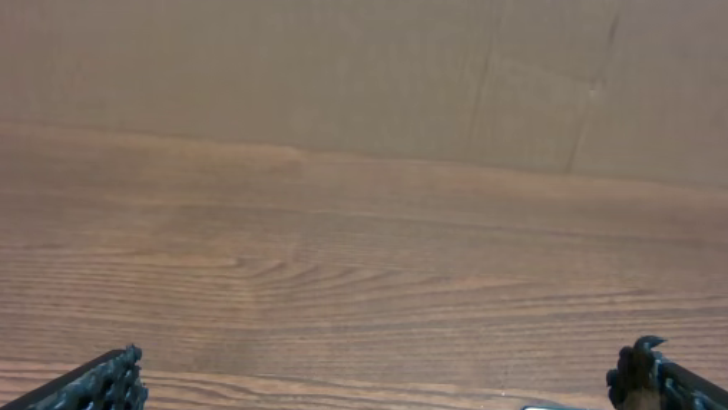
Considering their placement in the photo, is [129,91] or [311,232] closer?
[311,232]

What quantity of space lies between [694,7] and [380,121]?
396 mm

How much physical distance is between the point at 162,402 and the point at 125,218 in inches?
8.55

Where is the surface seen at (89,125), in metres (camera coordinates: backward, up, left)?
(-0.602, 0.103, 0.355)

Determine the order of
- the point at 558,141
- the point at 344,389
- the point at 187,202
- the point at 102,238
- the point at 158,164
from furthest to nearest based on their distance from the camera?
1. the point at 558,141
2. the point at 158,164
3. the point at 187,202
4. the point at 102,238
5. the point at 344,389

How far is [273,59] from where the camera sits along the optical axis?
1.866 ft

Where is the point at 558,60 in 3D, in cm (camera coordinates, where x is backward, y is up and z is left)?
(-57.5, 17.8, -24.0)

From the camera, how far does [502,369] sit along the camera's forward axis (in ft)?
1.05

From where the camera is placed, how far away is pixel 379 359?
0.32m

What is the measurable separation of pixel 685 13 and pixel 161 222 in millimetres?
635

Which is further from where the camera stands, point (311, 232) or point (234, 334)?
point (311, 232)

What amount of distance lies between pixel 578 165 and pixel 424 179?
234mm

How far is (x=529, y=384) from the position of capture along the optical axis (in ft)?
1.02

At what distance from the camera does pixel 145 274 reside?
1.208 feet

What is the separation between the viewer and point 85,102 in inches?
23.18

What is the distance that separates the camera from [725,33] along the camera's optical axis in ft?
1.85

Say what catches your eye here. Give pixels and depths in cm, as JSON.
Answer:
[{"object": "cardboard wall", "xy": [334, 52], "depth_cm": 56.6}]

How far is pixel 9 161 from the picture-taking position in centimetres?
50.4
